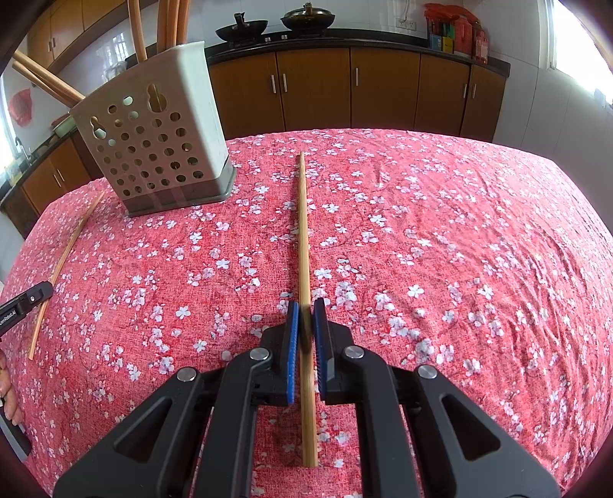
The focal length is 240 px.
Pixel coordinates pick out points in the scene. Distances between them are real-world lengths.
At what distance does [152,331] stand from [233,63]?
1.271 meters

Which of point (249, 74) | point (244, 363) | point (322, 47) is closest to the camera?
point (244, 363)

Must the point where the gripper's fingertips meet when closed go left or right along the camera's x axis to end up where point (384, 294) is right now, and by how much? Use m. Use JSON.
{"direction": "right", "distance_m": 0.045}

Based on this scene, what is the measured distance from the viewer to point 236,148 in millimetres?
273

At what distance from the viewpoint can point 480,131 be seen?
3.917ft

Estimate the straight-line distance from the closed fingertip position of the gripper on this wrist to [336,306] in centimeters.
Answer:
1.7

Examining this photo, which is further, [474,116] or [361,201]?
[474,116]

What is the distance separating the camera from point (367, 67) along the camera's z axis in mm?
947

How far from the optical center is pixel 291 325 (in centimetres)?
9.7

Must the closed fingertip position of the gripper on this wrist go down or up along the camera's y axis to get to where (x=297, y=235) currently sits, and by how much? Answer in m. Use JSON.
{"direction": "up", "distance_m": 0.047}

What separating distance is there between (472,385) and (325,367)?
0.300ft

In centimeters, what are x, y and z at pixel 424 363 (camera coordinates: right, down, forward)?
(6.2, 6.0, 10.2)

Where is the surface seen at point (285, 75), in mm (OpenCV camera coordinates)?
(-104, -889, 969)

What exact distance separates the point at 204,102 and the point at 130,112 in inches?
2.49

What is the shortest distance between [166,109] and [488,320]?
26.3 cm

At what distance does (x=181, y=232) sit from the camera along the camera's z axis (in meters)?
0.182

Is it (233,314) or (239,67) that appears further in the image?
(239,67)

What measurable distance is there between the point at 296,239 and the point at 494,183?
9.56 inches

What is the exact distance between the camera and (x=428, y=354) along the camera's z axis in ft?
0.345

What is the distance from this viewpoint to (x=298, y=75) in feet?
3.200

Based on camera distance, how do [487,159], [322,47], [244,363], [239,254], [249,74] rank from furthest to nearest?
[249,74], [322,47], [487,159], [239,254], [244,363]

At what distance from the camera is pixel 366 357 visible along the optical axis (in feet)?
0.243

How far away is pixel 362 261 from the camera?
150mm

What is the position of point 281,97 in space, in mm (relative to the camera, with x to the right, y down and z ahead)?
(-129, -803, 1068)

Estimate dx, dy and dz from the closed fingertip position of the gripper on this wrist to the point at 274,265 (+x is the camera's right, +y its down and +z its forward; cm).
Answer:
(-2.2, -2.6, 2.4)

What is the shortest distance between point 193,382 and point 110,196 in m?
0.331

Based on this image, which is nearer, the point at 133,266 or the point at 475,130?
the point at 133,266
